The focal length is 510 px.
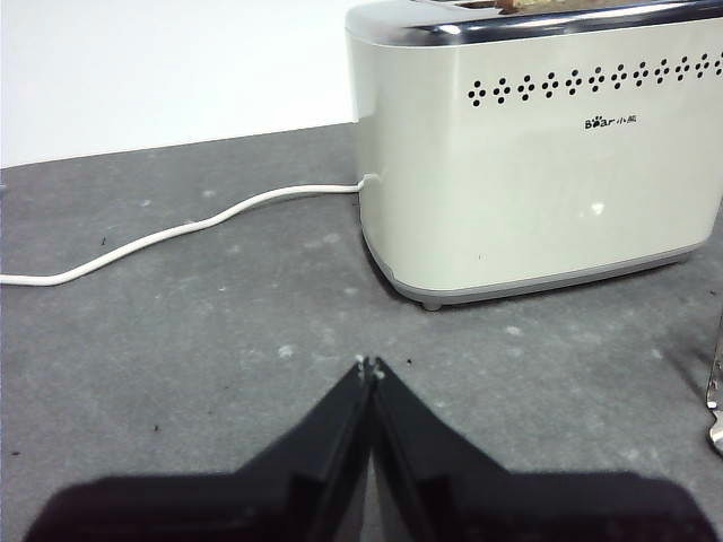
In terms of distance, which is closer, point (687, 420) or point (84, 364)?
point (687, 420)

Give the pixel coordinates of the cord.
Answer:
(182, 229)

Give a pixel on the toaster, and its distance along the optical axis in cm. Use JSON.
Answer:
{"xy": [531, 158], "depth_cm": 28.7}

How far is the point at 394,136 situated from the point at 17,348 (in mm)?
285

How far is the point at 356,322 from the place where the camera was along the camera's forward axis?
1.129 ft

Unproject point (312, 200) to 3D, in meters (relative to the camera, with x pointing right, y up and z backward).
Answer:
(-0.059, 0.072, -0.518)

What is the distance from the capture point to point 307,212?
1.618 ft

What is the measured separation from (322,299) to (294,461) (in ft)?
0.94

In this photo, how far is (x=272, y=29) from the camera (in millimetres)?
678

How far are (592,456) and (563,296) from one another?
13.3 cm

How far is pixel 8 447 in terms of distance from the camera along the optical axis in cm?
27.2

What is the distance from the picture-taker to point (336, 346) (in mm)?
325

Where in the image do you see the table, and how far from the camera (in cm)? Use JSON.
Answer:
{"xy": [171, 340], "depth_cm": 34.0}

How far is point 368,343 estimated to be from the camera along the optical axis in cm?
32.4

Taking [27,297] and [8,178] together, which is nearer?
[27,297]

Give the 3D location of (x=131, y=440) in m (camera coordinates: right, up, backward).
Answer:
(-0.125, -0.089, -0.271)

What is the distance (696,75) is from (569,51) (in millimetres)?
82

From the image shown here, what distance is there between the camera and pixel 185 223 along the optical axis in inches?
19.39

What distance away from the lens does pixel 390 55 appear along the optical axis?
268 millimetres
